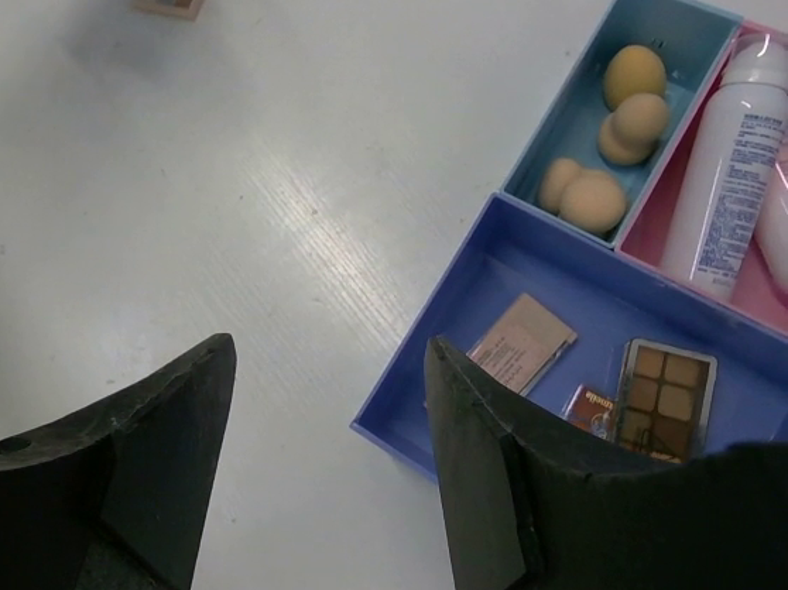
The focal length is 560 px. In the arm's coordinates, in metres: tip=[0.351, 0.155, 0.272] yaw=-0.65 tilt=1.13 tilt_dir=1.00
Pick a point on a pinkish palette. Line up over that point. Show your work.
Pinkish palette: at (523, 342)
Going straight down, the gripper lands at: (398, 393)
Offset right in the image ~ 0.083 m
Offset up in the image ~ 0.034 m
Image right, in the arm's axes = (cos(yaw), sin(yaw)) = (cos(-0.65), sin(-0.65)) = (0.796, -0.605)
Image up, in the arm's axes = (-sin(yaw), cos(yaw)) = (0.605, 0.796)
Move = offset right * image right + offset up * image up = 0.083 * (0.796, -0.605) + 0.034 * (0.605, 0.796) = (0.087, -0.023) m
New position = tip + move = (0.351, 0.155) + (0.087, -0.023) = (0.438, 0.132) m
Length of the move = sqrt(0.087**2 + (-0.023)**2) = 0.090 m
Lined up before the move (within 0.02 m)? 0.090 >= 0.02, so no
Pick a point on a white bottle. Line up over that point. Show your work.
White bottle: at (729, 155)
Going straight down, the gripper lands at: (398, 393)
Offset right in the image ~ 0.198 m
Offset up in the image ~ 0.131 m
Image right, in the arm's axes = (cos(yaw), sin(yaw)) = (cos(-0.65), sin(-0.65)) = (0.796, -0.605)
Image up, in the arm's axes = (-sin(yaw), cos(yaw)) = (0.605, 0.796)
Move = offset right * image right + offset up * image up = 0.198 * (0.796, -0.605) + 0.131 * (0.605, 0.796) = (0.237, -0.016) m
New position = tip + move = (0.351, 0.155) + (0.237, -0.016) = (0.588, 0.139) m
Length of the move = sqrt(0.237**2 + (-0.016)**2) = 0.238 m
Lined up before the move (within 0.02 m)? 0.238 >= 0.02, so no
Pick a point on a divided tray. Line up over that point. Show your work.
Divided tray: at (456, 271)
Going straight down, the gripper lands at: (398, 393)
Offset right in the image ~ 0.041 m
Offset up in the image ~ 0.075 m
Image right, in the arm's axes = (cos(yaw), sin(yaw)) = (cos(-0.65), sin(-0.65)) = (0.796, -0.605)
Image up, in the arm's axes = (-sin(yaw), cos(yaw)) = (0.605, 0.796)
Move = offset right * image right + offset up * image up = 0.041 * (0.796, -0.605) + 0.075 * (0.605, 0.796) = (0.078, 0.035) m
New position = tip + move = (0.351, 0.155) + (0.078, 0.035) = (0.429, 0.190) m
Length of the move = sqrt(0.078**2 + 0.035**2) = 0.085 m
Lined up before the move (within 0.02 m)? 0.085 >= 0.02, so no
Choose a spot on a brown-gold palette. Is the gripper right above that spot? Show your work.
Brown-gold palette: at (665, 395)
Going straight down, the gripper lands at: (398, 393)
Offset right in the image ~ 0.165 m
Offset up in the image ~ -0.002 m
Image right, in the arm's axes = (cos(yaw), sin(yaw)) = (cos(-0.65), sin(-0.65)) = (0.796, -0.605)
Image up, in the arm's axes = (-sin(yaw), cos(yaw)) = (0.605, 0.796)
Move = offset right * image right + offset up * image up = 0.165 * (0.796, -0.605) + (-0.002) * (0.605, 0.796) = (0.130, -0.101) m
New position = tip + move = (0.351, 0.155) + (0.130, -0.101) = (0.481, 0.054) m
Length of the move = sqrt(0.130**2 + (-0.101)**2) = 0.165 m
Lined up (within 0.02 m)? 0.165 >= 0.02, so no
